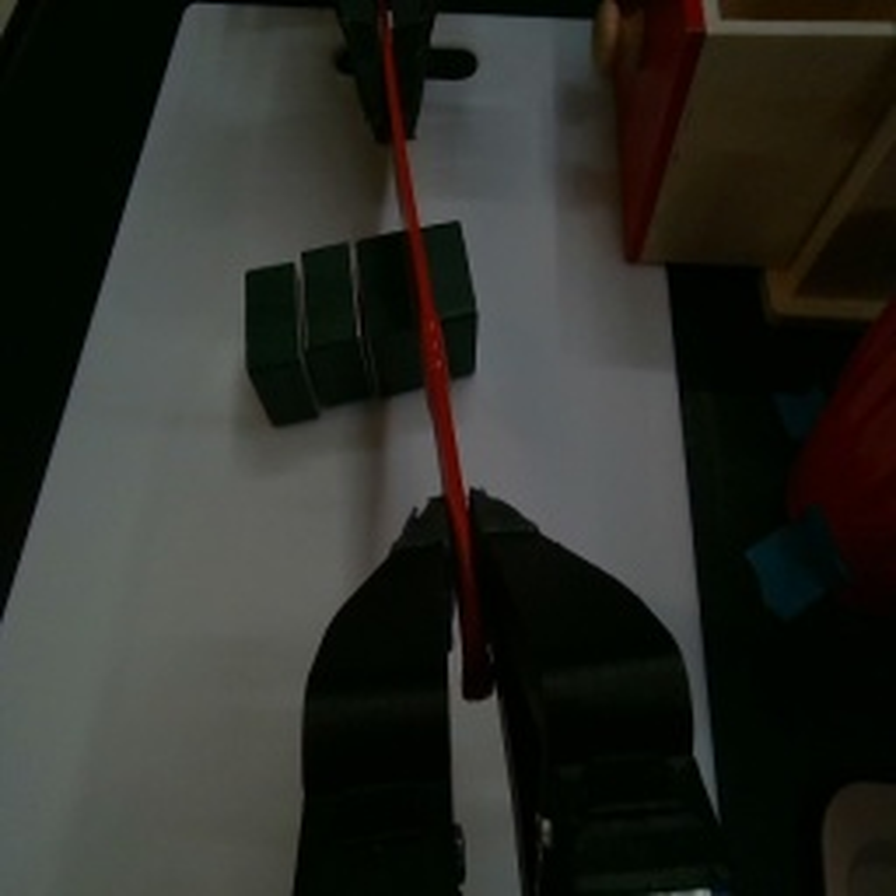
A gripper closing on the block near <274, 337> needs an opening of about 21 millimeters.
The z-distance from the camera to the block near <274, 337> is 213 millimeters.
